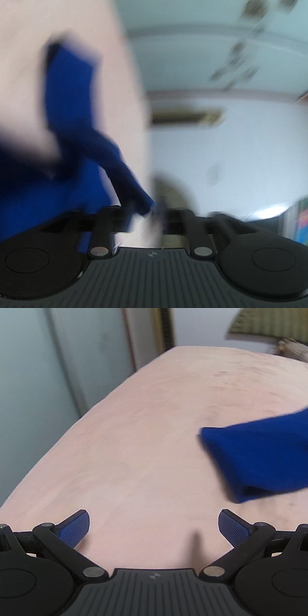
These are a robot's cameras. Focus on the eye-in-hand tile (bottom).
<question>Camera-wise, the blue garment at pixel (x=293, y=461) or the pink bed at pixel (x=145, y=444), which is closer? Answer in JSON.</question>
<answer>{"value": "blue garment"}</answer>
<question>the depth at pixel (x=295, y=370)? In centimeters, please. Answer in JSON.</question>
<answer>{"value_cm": 47.3}</answer>
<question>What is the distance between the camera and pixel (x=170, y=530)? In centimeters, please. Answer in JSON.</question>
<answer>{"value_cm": 18.6}</answer>
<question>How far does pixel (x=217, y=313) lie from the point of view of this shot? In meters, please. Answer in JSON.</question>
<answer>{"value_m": 1.077}</answer>
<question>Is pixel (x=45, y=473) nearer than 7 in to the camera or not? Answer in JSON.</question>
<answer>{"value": false}</answer>
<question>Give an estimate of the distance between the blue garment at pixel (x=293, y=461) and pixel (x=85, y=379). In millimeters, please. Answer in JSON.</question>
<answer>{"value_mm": 943}</answer>
